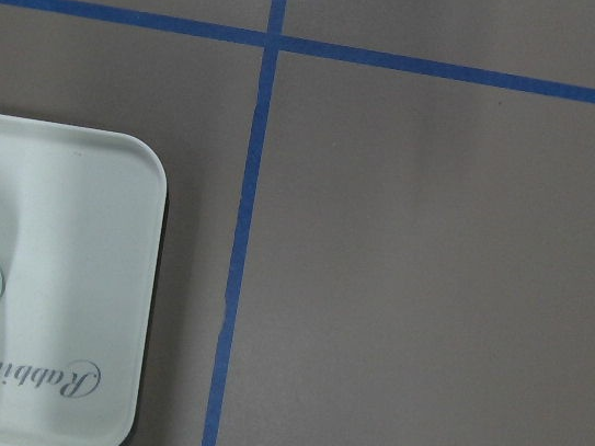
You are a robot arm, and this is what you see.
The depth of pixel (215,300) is 35.8 cm.
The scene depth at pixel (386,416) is 36.6 cm.
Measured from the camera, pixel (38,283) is 35.2 cm away.
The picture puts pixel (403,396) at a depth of 36.5 cm.
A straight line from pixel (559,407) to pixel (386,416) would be 12.8 cm long.
